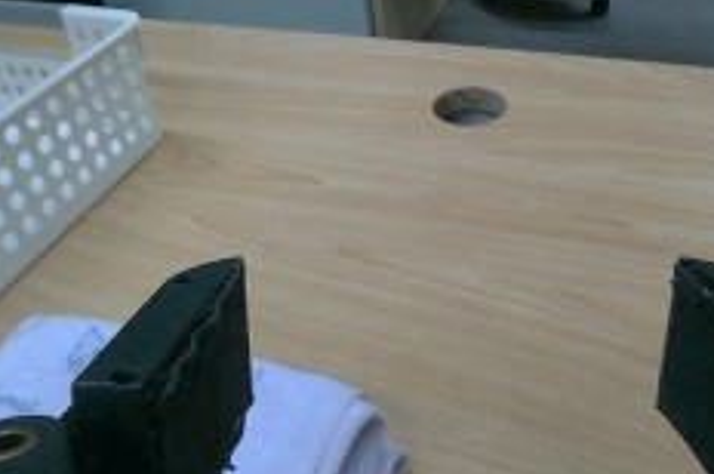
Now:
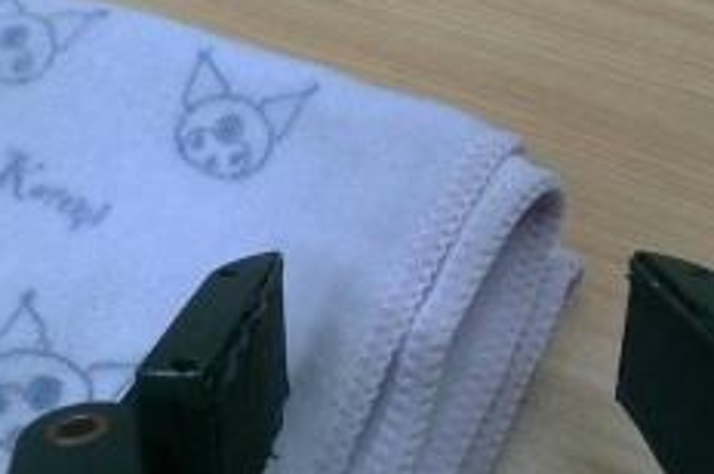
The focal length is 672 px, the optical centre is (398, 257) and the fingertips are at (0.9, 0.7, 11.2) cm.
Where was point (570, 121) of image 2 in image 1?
[406, 371]
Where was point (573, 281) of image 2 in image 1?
[400, 461]
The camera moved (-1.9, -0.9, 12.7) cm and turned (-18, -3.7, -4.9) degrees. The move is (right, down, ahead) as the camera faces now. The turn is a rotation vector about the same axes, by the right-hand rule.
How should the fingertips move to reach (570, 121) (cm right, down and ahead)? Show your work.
In image 1: (406, 371)
Lens distortion: small
With the camera's turn undone = (406, 371) rotated by (18, 3.7, 4.9) degrees = (449, 160)
Disparity in x = 449 - 570 = -121 px
Pixels from centre = 449 - 398 = 51 px
Depth = (focal length · move right - pixels from centre · move ahead) / disparity = (672 · (-1.9) - 51 · 12.7) / (-121) = (-1276.8 - 647.7) / (-121) = -1924.5 / (-121) = 15.9 cm
Right of the camera = (x - centre x) · depth / focal length = (570 - 398) · 15.9 / 672 = 4.1 cm
Down from the camera = (y - centre y) · depth / focal length = (121 - 257) · 15.9 / 672 = -3.2 cm
Offset = (right, down, depth) - fingertips = (4.1, -3.2, 15.9) - (0.9, 0.7, 11.2) = (3.2, -3.9, 4.7) cm
Between the fingers? no
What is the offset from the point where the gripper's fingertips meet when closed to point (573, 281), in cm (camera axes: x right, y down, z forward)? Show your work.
In image 1: (400, 461)
Lens distortion: small
With the camera's turn undone = (400, 461) rotated by (18, 3.7, 4.9) degrees = (435, 246)
Disparity in x = 435 - 573 = -138 px
Pixels from centre = 435 - 398 = 37 px
Depth = (focal length · move right - pixels from centre · move ahead) / disparity = (672 · (-1.9) - 37 · 12.7) / (-138) = (-1276.8 - 469.9) / (-138) = -1746.7 / (-138) = 12.7 cm
Right of the camera = (x - centre x) · depth / focal length = (573 - 398) · 12.7 / 672 = 3.3 cm
Down from the camera = (y - centre y) · depth / focal length = (281 - 257) · 12.7 / 672 = 0.5 cm
Offset = (right, down, depth) - fingertips = (3.3, 0.5, 12.7) - (0.9, 0.7, 11.2) = (2.4, -0.2, 1.5) cm
Between the fingers? maybe
